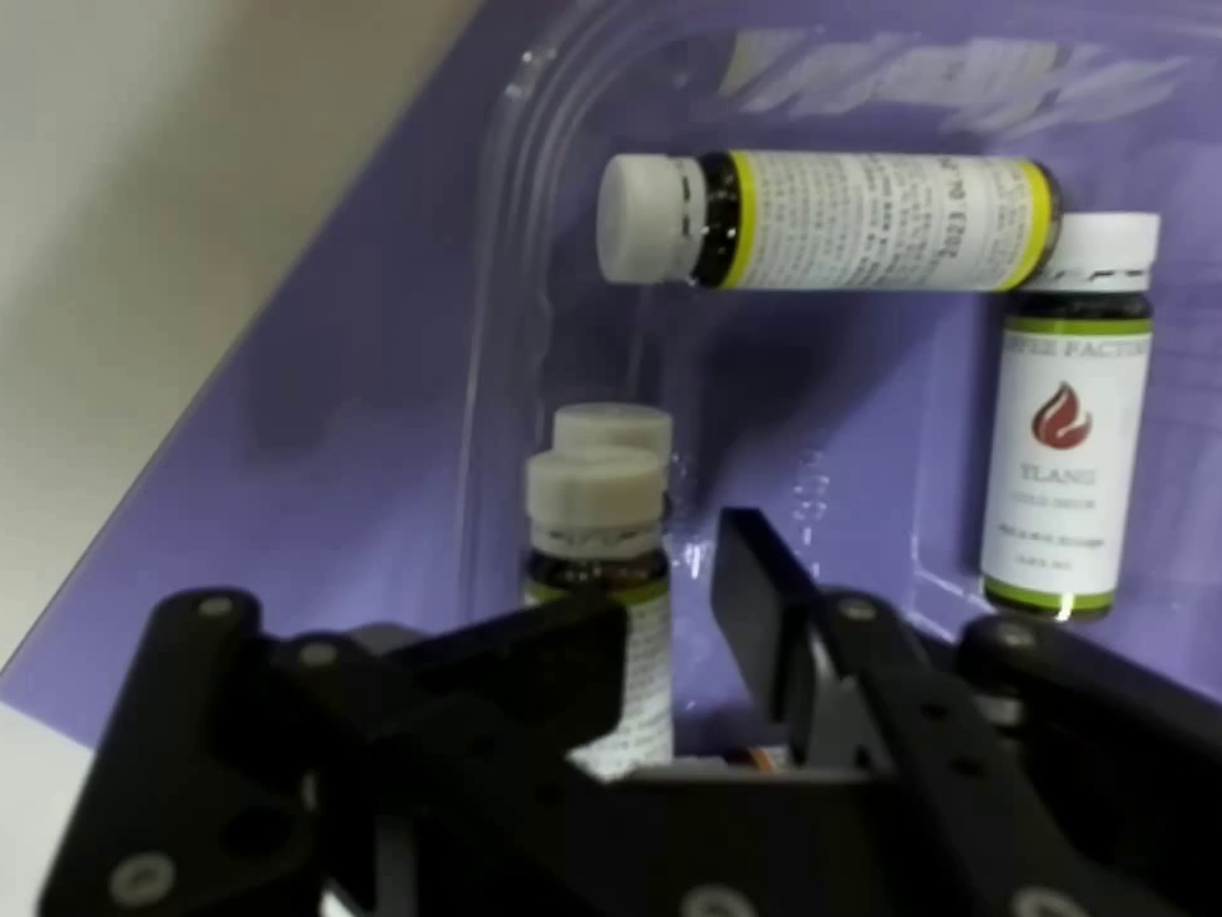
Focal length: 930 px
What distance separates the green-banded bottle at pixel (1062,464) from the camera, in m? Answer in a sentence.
The depth of the green-banded bottle at pixel (1062,464) is 0.184 m.
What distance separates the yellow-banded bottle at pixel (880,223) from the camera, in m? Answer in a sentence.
The depth of the yellow-banded bottle at pixel (880,223) is 0.164 m.
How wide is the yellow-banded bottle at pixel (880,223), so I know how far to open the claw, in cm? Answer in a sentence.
To fit around the yellow-banded bottle at pixel (880,223), the fingers should spread 2.4 cm.
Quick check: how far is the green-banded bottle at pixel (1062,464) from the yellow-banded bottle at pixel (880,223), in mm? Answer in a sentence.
A straight line from the green-banded bottle at pixel (1062,464) to the yellow-banded bottle at pixel (880,223) would be 64 mm long.
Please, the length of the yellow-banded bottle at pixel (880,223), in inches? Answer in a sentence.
End to end, the yellow-banded bottle at pixel (880,223) spans about 3.4 in.
